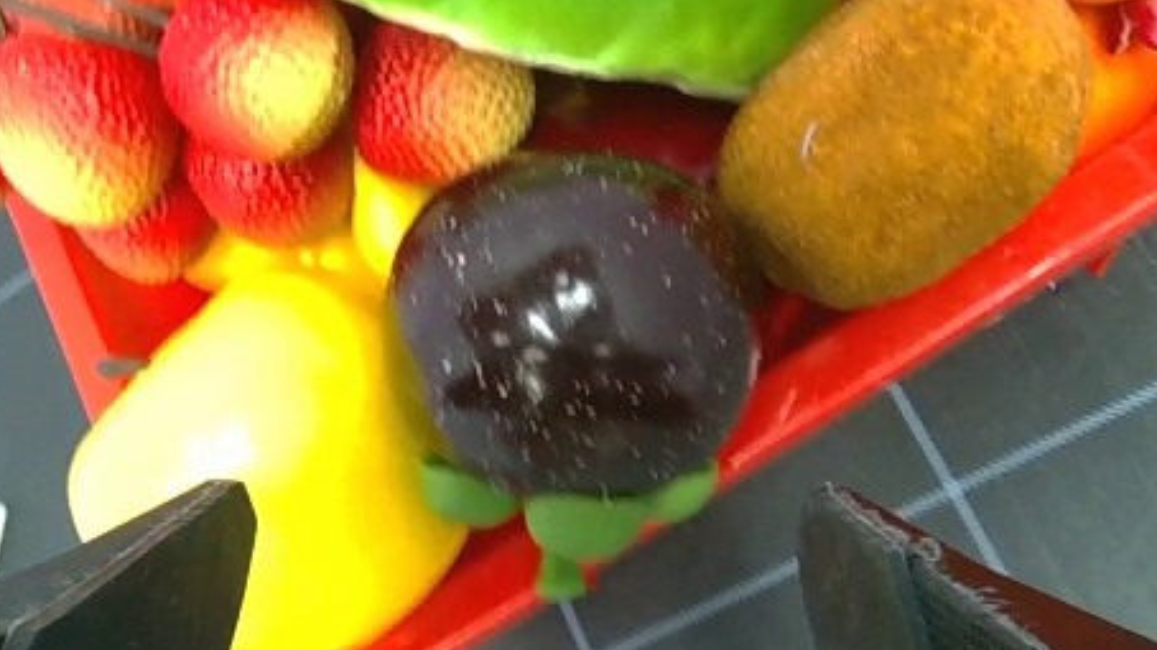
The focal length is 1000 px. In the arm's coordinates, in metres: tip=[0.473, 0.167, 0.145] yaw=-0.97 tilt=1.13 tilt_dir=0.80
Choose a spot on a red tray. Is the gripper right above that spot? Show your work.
Red tray: pixel (918, 322)
Spot straight below the gripper: (553, 526)
Error right in the image ≈ 0.056 m
Error up in the image ≈ 0.038 m
Image right, in the arm's axes = (cos(yaw), sin(yaw)) = (cos(-0.97), sin(-0.97)) = (0.565, -0.825)
Image up, in the arm's axes = (-sin(yaw), cos(yaw)) = (0.825, 0.565)
Move = error right × image right + error up × image up = 0.056 × (0.565, -0.825) + 0.038 × (0.825, 0.565) = (0.063, -0.025) m
Goal = tip + move = (0.473, 0.167) + (0.063, -0.025) = (0.536, 0.142) m
Distance to move = √(0.063² + (-0.025)²) = 0.068 m
Lined up (within 0.02 m)? 0.068 ≥ 0.02, so no
